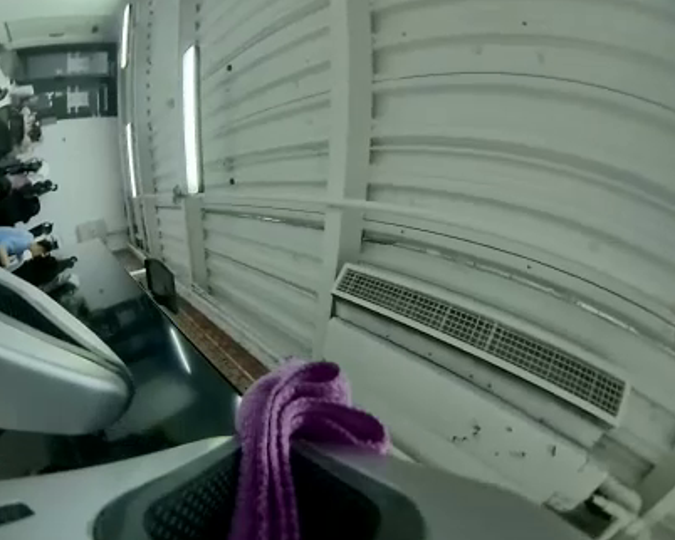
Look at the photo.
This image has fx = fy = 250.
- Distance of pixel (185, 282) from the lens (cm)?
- The camera is 278.2 cm from pixel (185, 282).
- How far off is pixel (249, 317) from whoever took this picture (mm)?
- 2395 mm or so.
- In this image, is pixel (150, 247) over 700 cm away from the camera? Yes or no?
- No.
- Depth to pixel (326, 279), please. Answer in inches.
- The depth is 55.0 in.
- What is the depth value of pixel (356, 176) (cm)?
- It's roughly 129.8 cm from the lens.
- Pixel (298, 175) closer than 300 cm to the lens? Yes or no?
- Yes.
